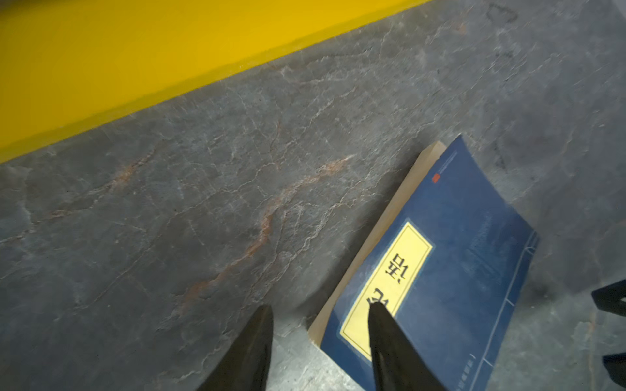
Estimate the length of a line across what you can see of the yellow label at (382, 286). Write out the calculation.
True size: about 3.1 cm
Endpoints: (368, 279), (404, 299)
Apparent size = sqrt((404 - 368)^2 + (299 - 279)^2) = 41 px
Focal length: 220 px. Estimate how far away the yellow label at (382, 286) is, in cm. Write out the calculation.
Distance = focal length * true size / apparent size = 220 * 3.1 / 41 = 16.6 cm
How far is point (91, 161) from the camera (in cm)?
16.8
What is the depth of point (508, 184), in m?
0.22
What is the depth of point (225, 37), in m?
0.20
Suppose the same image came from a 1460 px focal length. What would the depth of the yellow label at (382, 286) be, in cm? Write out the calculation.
Distance = focal length * true size / apparent size = 1460 * 3.1 / 41 = 110.4 cm
